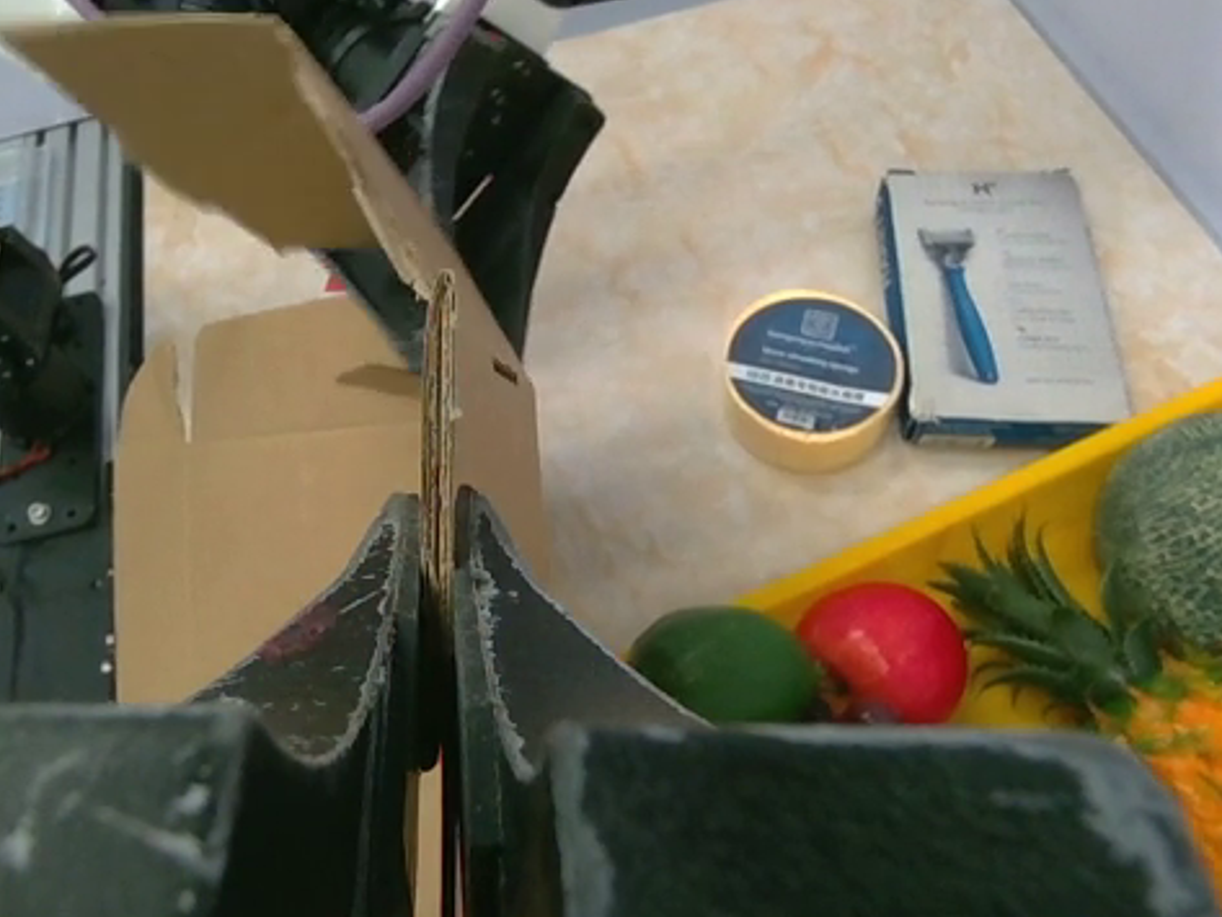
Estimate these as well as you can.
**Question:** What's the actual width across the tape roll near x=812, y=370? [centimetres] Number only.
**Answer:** 9.9

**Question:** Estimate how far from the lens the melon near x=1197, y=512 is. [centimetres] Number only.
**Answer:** 43.5

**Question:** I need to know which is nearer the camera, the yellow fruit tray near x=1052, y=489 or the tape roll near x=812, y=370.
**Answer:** yellow fruit tray

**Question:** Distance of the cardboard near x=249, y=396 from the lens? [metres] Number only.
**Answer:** 0.448

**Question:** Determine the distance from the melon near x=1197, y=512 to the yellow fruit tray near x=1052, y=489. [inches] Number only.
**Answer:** 2.9

